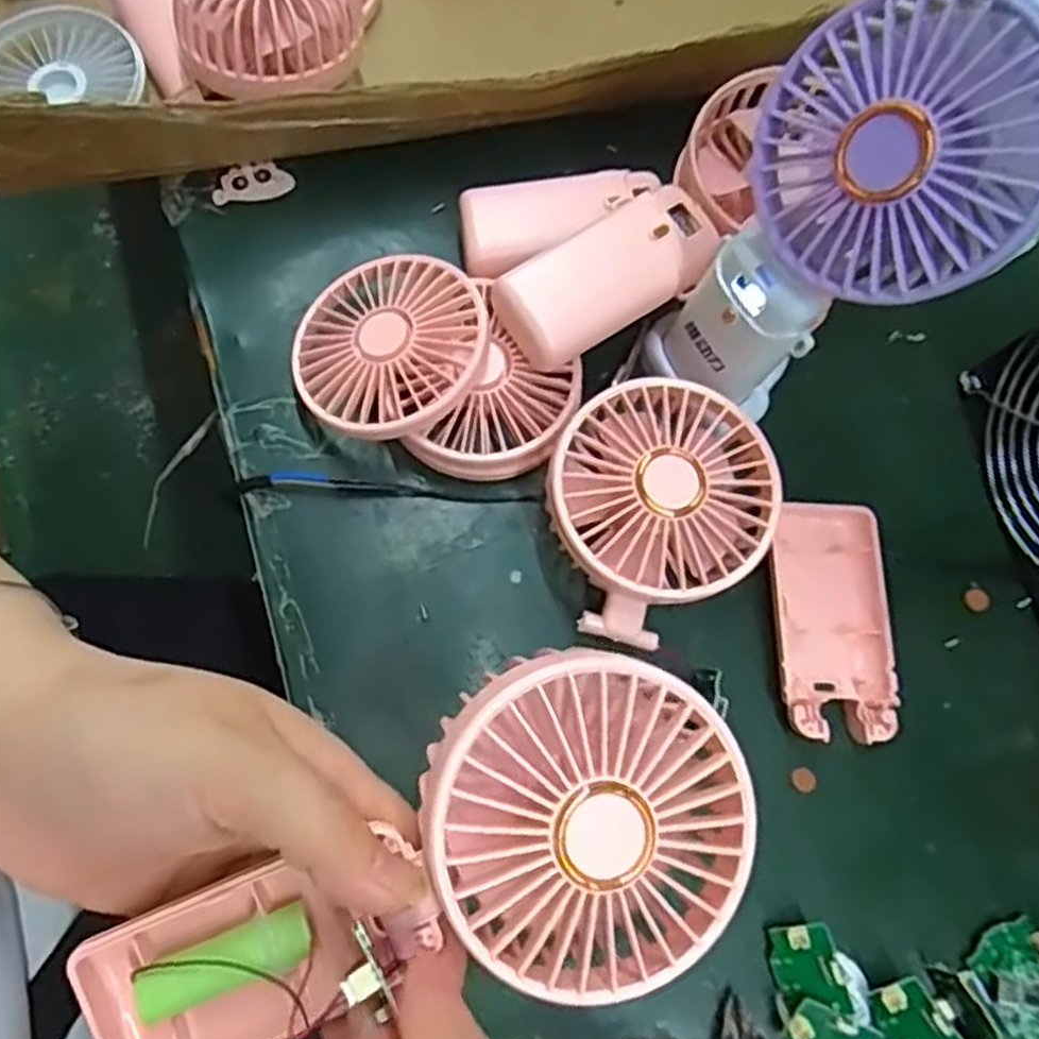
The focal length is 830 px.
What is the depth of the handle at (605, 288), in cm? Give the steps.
Edges: (509, 334), (706, 217)
Actual size ≈ 9.7 cm
Size in the image = sqrt((706 - 509)^2 + (334 - 217)^2) = 229 px
Depth = focal length * actual size / size in the image = 830 * 9.7 / 229 = 35.2 cm
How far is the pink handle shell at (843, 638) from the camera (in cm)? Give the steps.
Edges: (835, 505), (861, 745)
Actual size ≈ 10.0 cm
Size in the image = sqrt((861 - 835)^2 + (745 - 505)^2) = 241 px
Depth = focal length * actual size / size in the image = 830 * 10.0 / 241 = 34.4 cm
